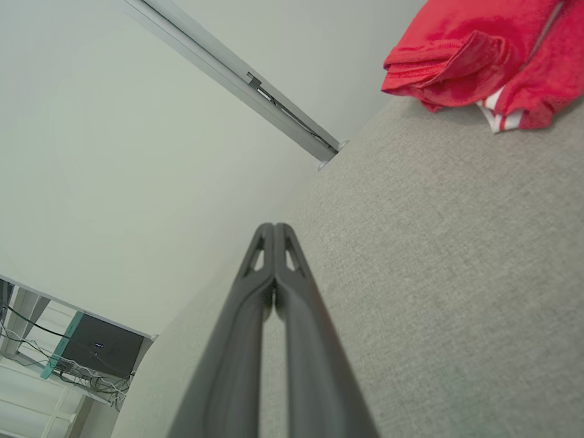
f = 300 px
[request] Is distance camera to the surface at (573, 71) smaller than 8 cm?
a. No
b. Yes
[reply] a
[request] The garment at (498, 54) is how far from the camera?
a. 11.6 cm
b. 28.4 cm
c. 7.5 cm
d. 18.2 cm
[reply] d
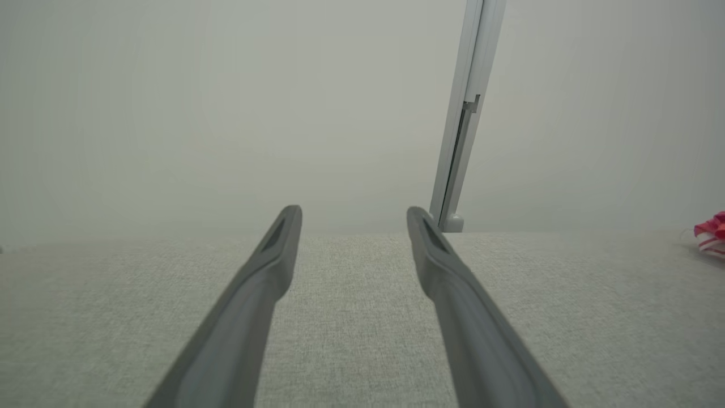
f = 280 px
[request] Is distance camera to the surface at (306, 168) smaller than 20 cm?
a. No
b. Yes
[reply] a
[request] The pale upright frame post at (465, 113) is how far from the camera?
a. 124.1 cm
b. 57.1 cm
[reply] b
